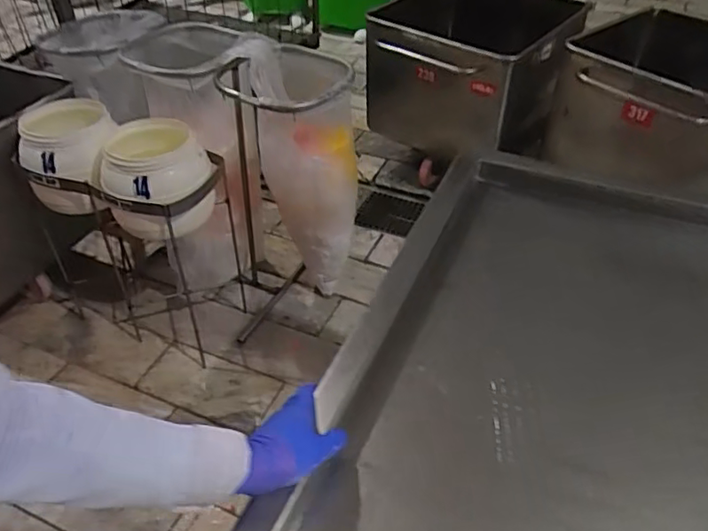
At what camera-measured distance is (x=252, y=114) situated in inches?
61.51

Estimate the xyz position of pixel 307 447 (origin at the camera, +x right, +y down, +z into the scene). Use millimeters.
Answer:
(-45, 176, 564)

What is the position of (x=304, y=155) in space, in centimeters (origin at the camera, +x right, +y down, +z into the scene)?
(-13.7, -30.5, 162.4)

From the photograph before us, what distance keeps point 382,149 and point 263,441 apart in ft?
7.409

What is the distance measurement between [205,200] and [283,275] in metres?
0.588

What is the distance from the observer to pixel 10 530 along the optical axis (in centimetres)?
138.5

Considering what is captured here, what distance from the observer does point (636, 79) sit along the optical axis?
6.180ft

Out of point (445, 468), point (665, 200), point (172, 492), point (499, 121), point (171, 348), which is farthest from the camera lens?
point (499, 121)

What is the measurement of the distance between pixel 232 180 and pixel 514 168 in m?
1.046

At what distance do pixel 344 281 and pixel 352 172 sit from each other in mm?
493

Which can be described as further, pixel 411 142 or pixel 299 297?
pixel 411 142

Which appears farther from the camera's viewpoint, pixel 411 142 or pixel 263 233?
pixel 411 142

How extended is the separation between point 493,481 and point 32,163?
1.411 m

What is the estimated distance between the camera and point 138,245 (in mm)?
2193

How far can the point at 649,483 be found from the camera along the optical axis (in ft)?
2.056

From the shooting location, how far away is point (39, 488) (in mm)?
431

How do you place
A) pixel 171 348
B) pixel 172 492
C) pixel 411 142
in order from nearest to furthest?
pixel 172 492, pixel 171 348, pixel 411 142

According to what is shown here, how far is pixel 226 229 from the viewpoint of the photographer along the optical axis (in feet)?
6.100

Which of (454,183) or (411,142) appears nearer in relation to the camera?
(454,183)

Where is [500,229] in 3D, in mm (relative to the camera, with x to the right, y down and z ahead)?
(240, -59, 956)

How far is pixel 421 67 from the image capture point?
6.955ft

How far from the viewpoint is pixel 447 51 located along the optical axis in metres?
1.977

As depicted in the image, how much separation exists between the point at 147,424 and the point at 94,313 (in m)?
1.604
